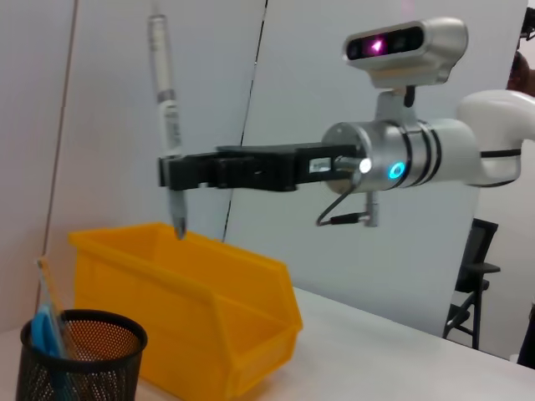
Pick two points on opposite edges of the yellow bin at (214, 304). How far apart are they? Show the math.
Real size ≈ 23.5 cm
Edges: (75, 278), (291, 351)
Size in pixels = √((291 − 75)² + (351 − 278)²) = 228 px
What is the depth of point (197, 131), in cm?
77.8
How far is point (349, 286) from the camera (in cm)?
86.1
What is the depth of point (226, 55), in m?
0.80
